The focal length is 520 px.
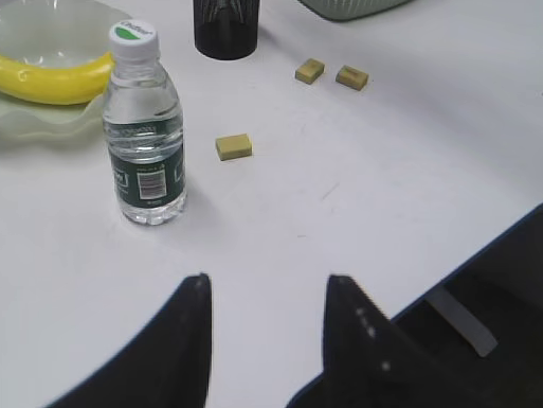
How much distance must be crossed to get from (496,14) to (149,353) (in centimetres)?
78.2

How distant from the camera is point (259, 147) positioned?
1.686 ft

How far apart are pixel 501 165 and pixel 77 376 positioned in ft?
1.388

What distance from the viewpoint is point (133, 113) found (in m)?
0.354

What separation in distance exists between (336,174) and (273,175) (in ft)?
0.197

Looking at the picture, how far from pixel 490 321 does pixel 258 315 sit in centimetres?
98.8

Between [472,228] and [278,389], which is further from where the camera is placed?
[472,228]

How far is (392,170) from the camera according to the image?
507 mm

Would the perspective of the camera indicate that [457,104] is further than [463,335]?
No

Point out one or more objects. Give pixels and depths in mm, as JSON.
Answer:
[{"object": "plate", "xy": [17, 116], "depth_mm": 450}, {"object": "bottle", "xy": [144, 134], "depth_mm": 364}]

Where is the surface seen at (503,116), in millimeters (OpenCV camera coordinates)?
(253, -97, 577)

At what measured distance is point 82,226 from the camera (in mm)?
434

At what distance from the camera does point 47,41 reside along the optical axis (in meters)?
0.576

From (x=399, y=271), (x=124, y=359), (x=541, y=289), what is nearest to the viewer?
(x=124, y=359)

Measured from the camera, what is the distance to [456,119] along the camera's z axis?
56.8 centimetres

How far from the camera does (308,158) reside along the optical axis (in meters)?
0.509

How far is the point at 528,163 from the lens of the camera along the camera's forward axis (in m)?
0.529

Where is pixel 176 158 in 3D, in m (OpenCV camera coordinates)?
(-0.073, -0.035, 0.396)
